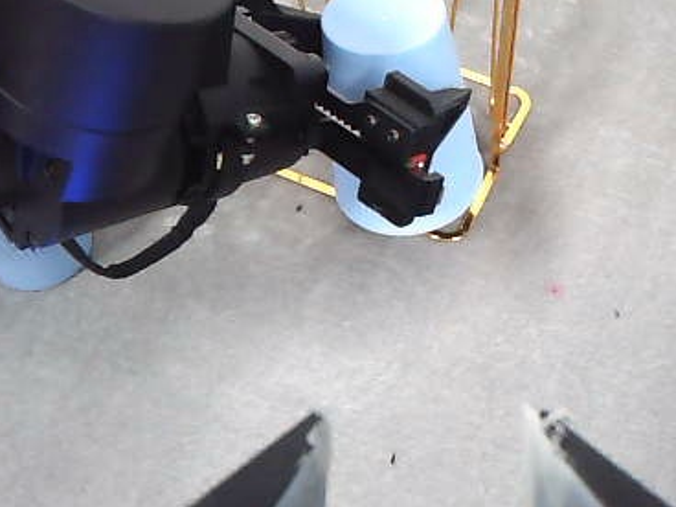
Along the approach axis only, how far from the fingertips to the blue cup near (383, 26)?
roughly 258 millimeters
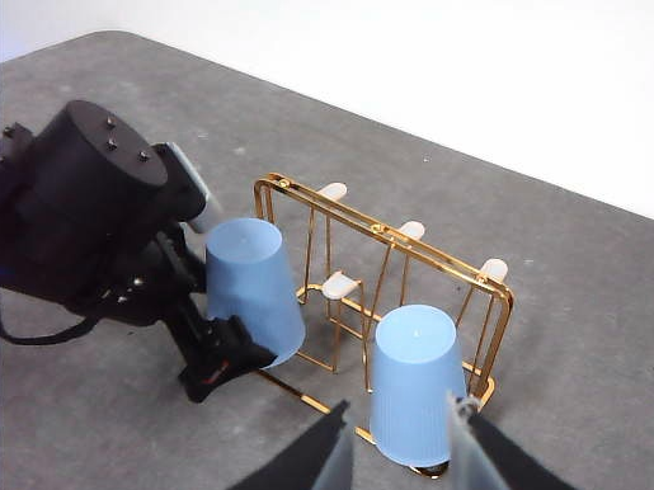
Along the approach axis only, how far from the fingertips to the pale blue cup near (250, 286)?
roughly 272 millimeters
